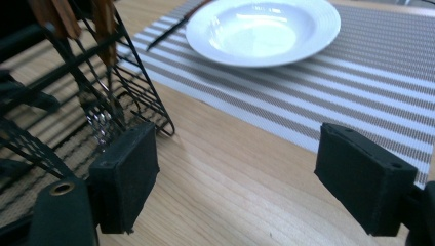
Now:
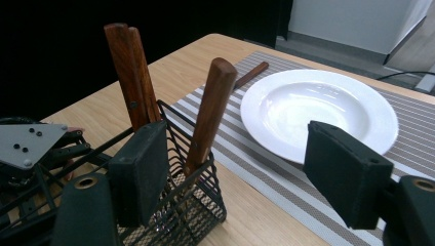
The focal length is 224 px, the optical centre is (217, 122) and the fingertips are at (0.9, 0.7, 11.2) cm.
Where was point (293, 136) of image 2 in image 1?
[241, 50]
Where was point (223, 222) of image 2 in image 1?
[173, 136]
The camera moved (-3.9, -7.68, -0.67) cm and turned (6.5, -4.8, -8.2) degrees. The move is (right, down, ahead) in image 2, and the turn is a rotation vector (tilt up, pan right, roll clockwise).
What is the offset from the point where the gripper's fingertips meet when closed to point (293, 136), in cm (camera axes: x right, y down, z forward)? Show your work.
Same point in image 1: (241, 50)
Lens distortion: small
Corrected for the turn = (241, 50) rotated by (-6.5, 4.8, 8.2) degrees = (267, 82)
Disparity in y = 82 − 136 = -54 px
Pixels from centre = 82 − 122 = -40 px
Depth = (focal length × move down − pixels from centre × move ahead) / disparity = (224 × (-7.68) − (-40) × (-0.67)) / (-54) = (-1720.32 − 26.8) / (-54) = -1747.12 / (-54) = 32.4 cm
Right of the camera ≈ 11.2 cm
Down from the camera ≈ 2.1 cm
From the fingertips = (right, down, depth) − fingertips = (11.2, 2.1, 32.4) − (0.9, 0.7, 11.2) = (10.3, 1.4, 21.2) cm
Between the fingers? no
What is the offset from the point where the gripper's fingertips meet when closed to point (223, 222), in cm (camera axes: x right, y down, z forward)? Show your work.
Same point in image 1: (173, 136)
Lens distortion: small
Corrected for the turn = (173, 136) rotated by (-6.5, 4.8, 8.2) degrees = (188, 156)
Disparity in y = 156 − 222 = -66 px
Pixels from centre = 156 − 122 = 34 px
Depth = (focal length × move down − pixels from centre × move ahead) / disparity = (224 × (-7.68) − 34 × (-0.67)) / (-66) = (-1720.32 − (-22.78)) / (-66) = -1697.54 / (-66) = 25.7 cm
Right of the camera = (x − centre x) × depth / focal length = (223 − 217) × 25.7 / 224 = 0.7 cm
Down from the camera = (y − centre y) × depth / focal length = (222 − 122) × 25.7 / 224 = 11.5 cm
From the fingertips = (right, down, depth) − fingertips = (0.7, 11.5, 25.7) − (0.9, 0.7, 11.2) = (-0.2, 10.8, 14.5) cm
Between the fingers? no
